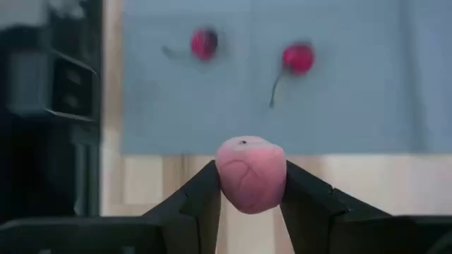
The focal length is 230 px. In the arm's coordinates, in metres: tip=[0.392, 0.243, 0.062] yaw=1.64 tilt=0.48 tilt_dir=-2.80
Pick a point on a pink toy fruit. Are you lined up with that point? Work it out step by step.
Pink toy fruit: pixel (251, 173)
Going straight down, the gripper lands at: (248, 167)
Gap right in the picture ≈ 0.002 m
Gap up in the picture ≈ 0.000 m
Picture right, in the arm's axes = (cos(yaw), sin(yaw)) = (cos(1.64), sin(1.64)) = (-0.069, 0.998)
Picture up, in the arm's axes = (-sin(yaw), cos(yaw)) = (-0.998, -0.069)
Move = gap right × picture right + gap up × picture up = 0.002 × (-0.069, 0.998) + 0.000 × (-0.998, -0.069) = (0.000, 0.002) m
Goal = tip + move = (0.392, 0.243) + (0.000, 0.002) = (0.392, 0.245) m
Length of the move = √(0.000² + 0.002²) = 0.002 m
Lined up (within 0.02 m)? 0.002 < 0.02, so yes
